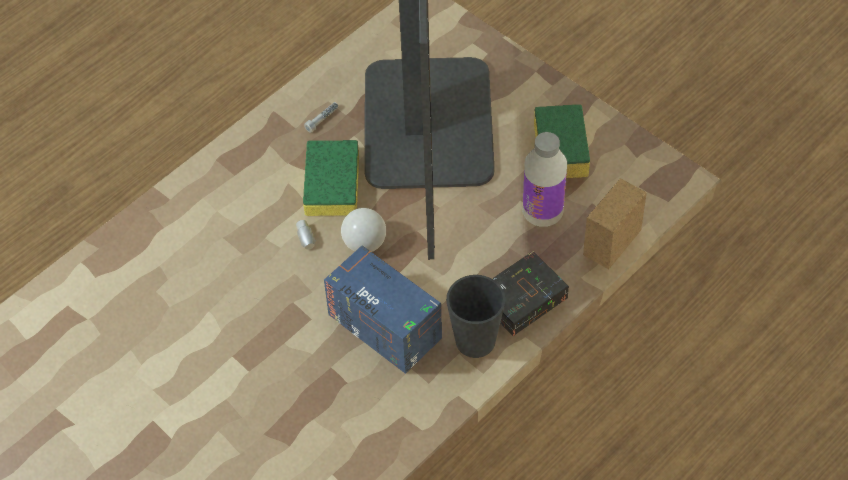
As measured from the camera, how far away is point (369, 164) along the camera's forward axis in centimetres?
210.4

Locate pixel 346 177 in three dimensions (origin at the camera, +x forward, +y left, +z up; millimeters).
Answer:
(2068, 100, 80)

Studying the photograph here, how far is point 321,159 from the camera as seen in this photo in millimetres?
2086

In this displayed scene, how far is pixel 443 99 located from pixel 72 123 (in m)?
1.039

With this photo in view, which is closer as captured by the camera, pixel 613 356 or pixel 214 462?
pixel 214 462

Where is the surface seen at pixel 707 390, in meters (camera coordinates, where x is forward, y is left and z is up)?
(2.597, -0.458, -0.243)

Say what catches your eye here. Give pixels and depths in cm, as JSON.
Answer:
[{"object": "sponge", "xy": [568, 134], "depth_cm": 209.2}, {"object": "bolt", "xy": [320, 117], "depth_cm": 215.0}]

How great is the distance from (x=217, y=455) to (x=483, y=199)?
19.11 inches

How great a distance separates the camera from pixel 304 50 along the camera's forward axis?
3050 millimetres

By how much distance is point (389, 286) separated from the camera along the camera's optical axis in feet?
6.257

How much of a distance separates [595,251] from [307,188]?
37.6 centimetres

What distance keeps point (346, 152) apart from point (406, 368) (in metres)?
0.327

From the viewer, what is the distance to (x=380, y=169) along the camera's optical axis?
209.8 cm

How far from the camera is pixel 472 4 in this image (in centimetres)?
310.9

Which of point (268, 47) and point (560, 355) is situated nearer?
point (560, 355)

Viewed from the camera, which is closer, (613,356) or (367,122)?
(367,122)

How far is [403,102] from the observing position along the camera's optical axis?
2.164m

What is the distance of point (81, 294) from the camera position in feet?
6.583
